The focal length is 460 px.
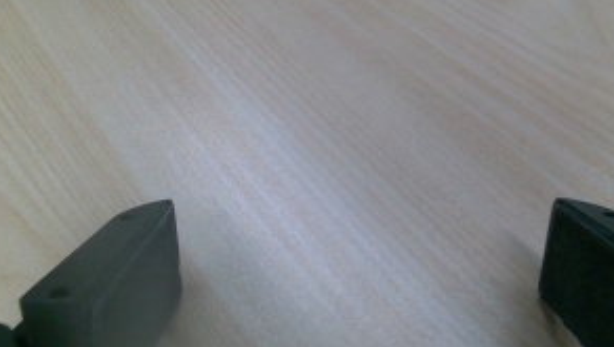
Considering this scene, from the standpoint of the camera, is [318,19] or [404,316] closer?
[404,316]

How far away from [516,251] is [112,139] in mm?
107

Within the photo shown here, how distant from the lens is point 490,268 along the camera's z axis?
103mm

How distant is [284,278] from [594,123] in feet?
0.307

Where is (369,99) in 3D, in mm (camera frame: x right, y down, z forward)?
(18, -21, 130)

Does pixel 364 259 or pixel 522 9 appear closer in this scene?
pixel 364 259

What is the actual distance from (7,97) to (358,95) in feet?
0.333

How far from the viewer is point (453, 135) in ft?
0.401

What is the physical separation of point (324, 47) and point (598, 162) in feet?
0.270

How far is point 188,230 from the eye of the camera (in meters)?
0.111

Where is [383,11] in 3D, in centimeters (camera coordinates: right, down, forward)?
(2.5, -5.2, 14.9)

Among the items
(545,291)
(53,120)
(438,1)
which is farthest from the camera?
(438,1)

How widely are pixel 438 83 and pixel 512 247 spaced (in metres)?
0.052

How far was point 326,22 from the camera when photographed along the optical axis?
147mm

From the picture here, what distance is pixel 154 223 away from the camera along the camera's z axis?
0.082 m

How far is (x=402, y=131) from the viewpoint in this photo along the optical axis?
0.405 ft

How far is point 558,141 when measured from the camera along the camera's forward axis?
12.0cm

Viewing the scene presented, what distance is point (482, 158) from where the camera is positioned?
11.8 cm

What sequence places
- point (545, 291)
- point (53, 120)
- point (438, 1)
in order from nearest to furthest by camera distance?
1. point (545, 291)
2. point (53, 120)
3. point (438, 1)

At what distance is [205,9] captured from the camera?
0.499ft

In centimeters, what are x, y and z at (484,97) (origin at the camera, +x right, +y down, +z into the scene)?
(5.0, -2.1, 12.9)

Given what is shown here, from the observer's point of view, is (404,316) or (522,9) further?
(522,9)
